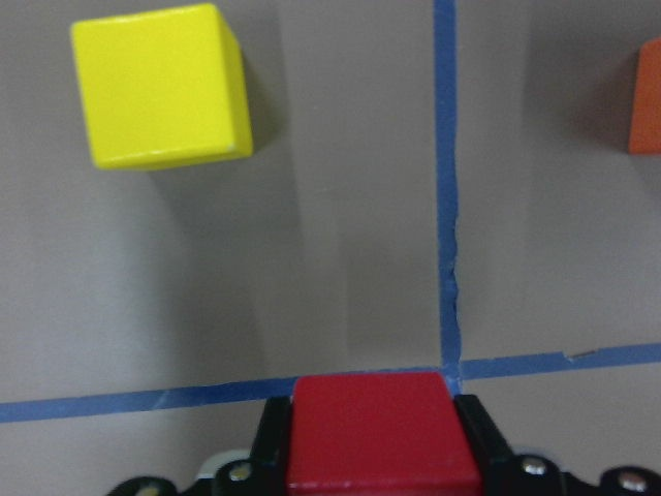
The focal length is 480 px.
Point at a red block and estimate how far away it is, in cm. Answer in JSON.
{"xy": [375, 434], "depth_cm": 13.2}
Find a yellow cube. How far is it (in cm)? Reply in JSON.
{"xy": [161, 82], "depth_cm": 15.4}
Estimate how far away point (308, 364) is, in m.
0.21
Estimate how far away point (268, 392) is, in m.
0.21
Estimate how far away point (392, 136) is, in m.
0.19
